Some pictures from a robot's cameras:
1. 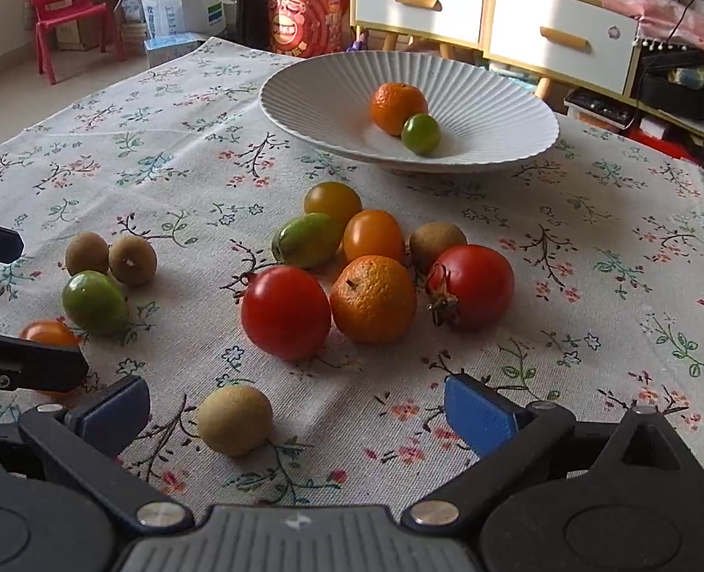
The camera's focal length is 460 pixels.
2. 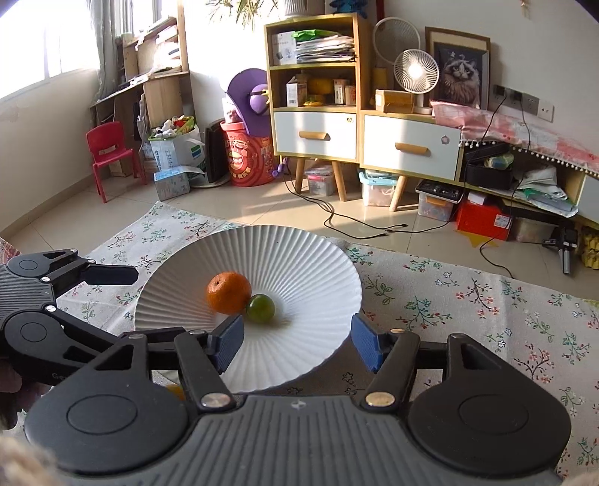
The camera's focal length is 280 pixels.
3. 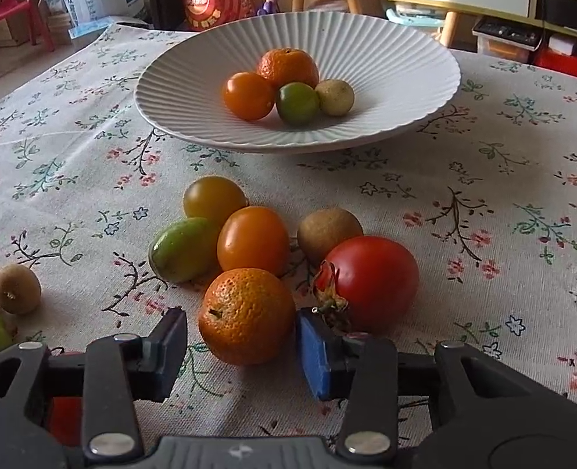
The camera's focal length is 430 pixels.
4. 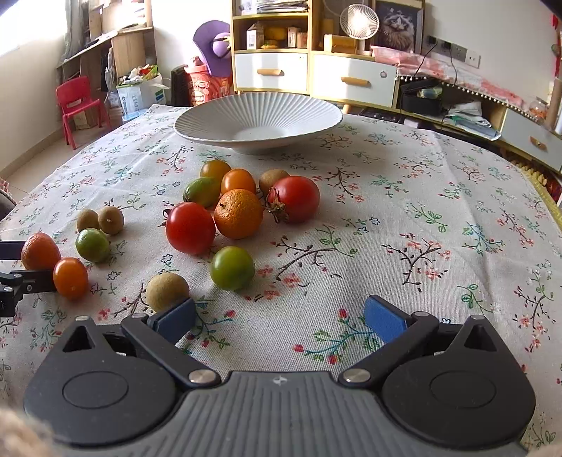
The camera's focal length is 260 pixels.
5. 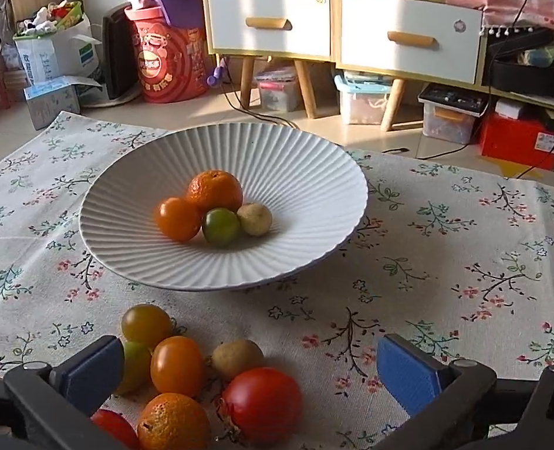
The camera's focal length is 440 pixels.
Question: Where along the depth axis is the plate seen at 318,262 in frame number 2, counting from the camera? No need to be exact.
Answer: Approximately 28 cm.

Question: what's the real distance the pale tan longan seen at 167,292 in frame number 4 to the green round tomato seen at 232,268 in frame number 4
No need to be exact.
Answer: Approximately 4 cm.

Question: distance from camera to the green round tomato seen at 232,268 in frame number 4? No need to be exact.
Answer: Approximately 15 cm.

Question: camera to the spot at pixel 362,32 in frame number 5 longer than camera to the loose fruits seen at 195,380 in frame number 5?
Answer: Yes.

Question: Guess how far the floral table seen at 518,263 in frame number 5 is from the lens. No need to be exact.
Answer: Approximately 29 cm.

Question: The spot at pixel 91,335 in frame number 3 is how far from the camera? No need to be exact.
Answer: Approximately 18 cm.

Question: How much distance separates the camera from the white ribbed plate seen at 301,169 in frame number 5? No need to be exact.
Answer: Approximately 35 cm.

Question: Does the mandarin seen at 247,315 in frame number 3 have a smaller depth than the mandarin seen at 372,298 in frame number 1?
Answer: Yes.

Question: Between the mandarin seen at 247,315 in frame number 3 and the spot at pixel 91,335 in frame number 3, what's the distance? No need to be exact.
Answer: Approximately 8 cm.

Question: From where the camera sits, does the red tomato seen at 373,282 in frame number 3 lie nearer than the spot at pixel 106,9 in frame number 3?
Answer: Yes.

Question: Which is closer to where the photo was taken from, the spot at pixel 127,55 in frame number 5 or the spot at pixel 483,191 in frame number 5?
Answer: The spot at pixel 483,191 in frame number 5.

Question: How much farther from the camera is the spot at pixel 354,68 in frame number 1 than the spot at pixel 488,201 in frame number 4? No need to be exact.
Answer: 14 cm.

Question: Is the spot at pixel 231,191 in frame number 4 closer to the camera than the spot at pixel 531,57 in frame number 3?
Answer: Yes.

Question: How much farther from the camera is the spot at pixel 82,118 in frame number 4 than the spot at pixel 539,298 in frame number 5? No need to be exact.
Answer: 133 cm.

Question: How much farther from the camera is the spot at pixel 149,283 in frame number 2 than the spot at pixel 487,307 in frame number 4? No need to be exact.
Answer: 12 cm.

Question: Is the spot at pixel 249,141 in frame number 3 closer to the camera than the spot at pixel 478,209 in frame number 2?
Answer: Yes.

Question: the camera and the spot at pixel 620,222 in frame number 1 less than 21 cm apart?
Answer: No.

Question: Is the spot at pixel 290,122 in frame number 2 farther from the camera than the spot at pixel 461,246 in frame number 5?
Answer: Yes.

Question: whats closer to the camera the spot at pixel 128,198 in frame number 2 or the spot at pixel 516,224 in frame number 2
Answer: The spot at pixel 516,224 in frame number 2.

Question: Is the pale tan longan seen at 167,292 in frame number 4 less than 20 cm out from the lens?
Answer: Yes.

